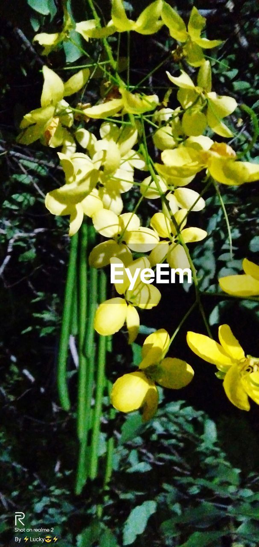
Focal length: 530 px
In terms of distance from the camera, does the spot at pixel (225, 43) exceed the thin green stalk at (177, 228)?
Yes.
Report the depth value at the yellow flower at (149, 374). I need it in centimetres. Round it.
30 centimetres.
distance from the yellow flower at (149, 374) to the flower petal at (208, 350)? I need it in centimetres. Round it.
4 centimetres.
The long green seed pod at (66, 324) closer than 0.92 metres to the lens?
Yes.
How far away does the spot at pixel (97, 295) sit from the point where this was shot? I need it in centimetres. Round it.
42 centimetres.
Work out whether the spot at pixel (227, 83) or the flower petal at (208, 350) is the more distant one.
The spot at pixel (227, 83).
